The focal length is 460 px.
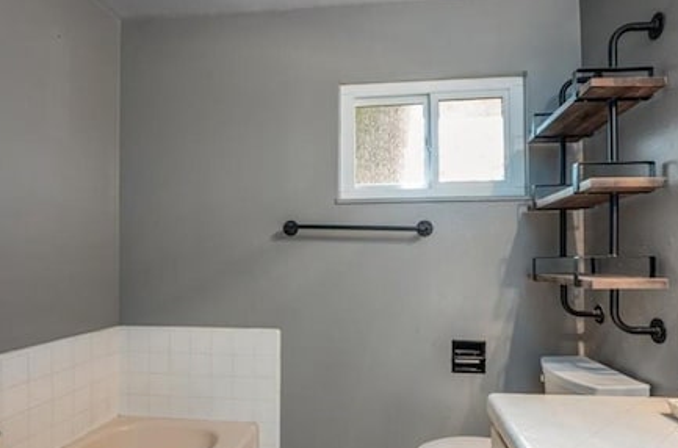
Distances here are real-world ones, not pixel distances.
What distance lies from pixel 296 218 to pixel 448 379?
40.0 inches

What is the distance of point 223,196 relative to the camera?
2.25 metres

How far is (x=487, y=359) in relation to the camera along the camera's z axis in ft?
6.70

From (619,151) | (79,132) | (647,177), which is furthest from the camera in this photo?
(79,132)

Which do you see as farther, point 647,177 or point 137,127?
point 137,127

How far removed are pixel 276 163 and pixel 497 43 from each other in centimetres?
114

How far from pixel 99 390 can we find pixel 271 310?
87cm

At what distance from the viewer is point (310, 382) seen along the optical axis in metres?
2.14

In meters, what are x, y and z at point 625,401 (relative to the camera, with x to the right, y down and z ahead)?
(0.77, 0.48, 1.22)

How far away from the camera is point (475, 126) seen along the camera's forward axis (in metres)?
2.18

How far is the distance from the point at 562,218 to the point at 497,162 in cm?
38

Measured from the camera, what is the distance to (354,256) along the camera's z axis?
7.06ft

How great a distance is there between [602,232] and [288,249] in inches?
52.2

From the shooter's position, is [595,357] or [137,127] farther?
[137,127]

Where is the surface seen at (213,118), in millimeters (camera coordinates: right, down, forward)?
(-608, -509, 2290)

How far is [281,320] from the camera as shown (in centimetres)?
217

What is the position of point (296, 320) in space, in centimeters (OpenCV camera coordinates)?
(-20, 46, 216)

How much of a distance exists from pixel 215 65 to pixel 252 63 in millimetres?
190

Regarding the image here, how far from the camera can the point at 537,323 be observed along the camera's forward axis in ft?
6.66

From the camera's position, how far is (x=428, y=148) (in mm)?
2186

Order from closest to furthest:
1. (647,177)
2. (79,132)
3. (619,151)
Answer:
(647,177) < (619,151) < (79,132)

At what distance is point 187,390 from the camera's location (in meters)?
2.22

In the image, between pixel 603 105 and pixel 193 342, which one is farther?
pixel 193 342
